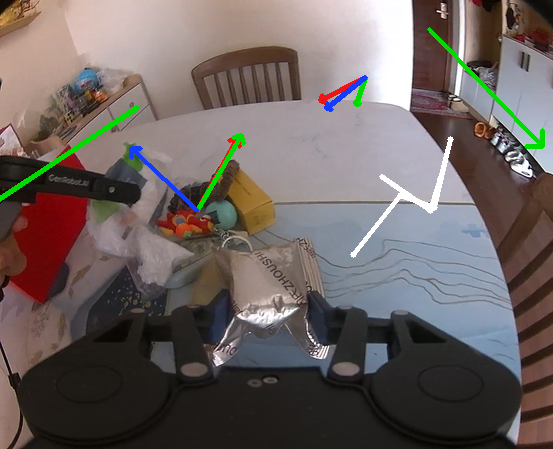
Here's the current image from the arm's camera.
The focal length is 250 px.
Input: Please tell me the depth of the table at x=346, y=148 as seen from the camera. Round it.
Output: roughly 12 inches
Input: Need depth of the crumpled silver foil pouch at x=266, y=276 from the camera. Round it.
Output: roughly 6 inches
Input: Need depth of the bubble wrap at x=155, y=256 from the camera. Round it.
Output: roughly 8 inches
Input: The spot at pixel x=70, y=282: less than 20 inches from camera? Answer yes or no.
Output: yes
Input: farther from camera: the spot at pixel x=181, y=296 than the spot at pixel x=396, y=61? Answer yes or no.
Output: no
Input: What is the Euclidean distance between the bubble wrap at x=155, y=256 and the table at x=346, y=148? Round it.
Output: roughly 10 inches
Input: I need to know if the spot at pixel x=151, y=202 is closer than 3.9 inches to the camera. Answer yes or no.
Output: no
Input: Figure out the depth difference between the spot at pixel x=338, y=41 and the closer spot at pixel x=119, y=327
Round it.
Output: roughly 29 inches
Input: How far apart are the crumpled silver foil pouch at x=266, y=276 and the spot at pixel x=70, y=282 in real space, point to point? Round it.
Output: roughly 11 inches
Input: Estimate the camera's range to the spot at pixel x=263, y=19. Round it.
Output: roughly 31 inches
